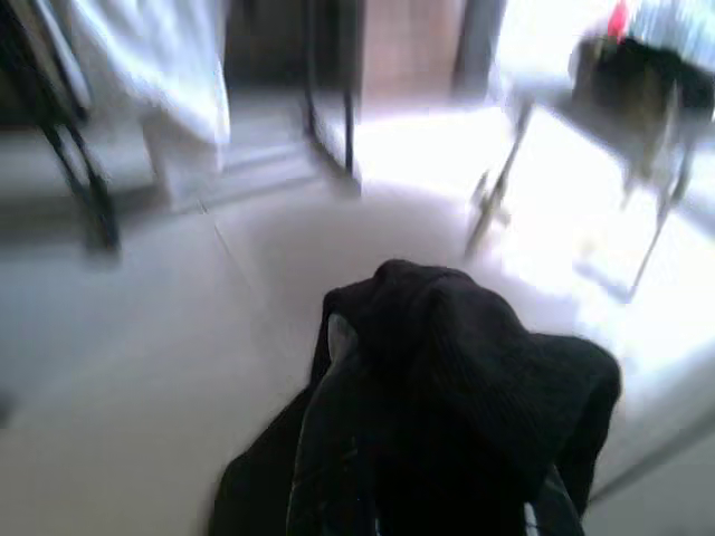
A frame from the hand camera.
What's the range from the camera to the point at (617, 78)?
83.7 cm.
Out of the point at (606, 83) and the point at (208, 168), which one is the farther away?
The point at (208, 168).
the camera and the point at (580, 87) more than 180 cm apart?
No.
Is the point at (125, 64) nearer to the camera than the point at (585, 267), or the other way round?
The point at (125, 64).
